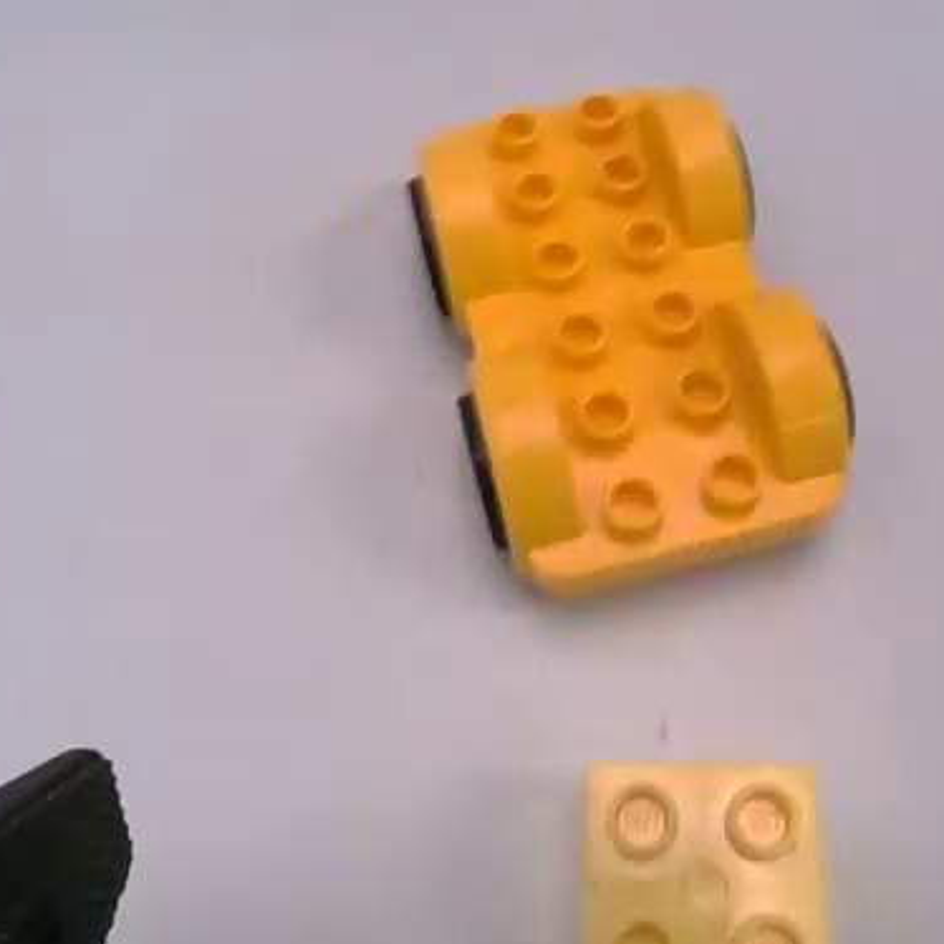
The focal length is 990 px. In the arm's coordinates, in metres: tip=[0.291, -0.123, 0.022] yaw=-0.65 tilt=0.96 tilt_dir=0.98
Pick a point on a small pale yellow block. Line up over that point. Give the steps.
Small pale yellow block: pixel (708, 902)
Going straight down, the gripper lands at: (625, 851)
Error right in the image: about 0.010 m
Error up in the image: about -0.006 m
Image right, in the arm's axes = (cos(yaw), sin(yaw)) = (cos(-0.65), sin(-0.65)) = (0.796, -0.605)
Image up, in the arm's axes = (-sin(yaw), cos(yaw)) = (0.605, 0.796)
Move = error right * image right + error up * image up = 0.010 * (0.796, -0.605) + (-0.006) * (0.605, 0.796) = (0.004, -0.011) m
Target = tip + move = (0.291, -0.123) + (0.004, -0.011) = (0.295, -0.134) m
Length of the move = sqrt(0.004^2 + (-0.011)^2) = 0.012 m
Already lined up (within 0.02 m)? 0.012 < 0.02, so yes
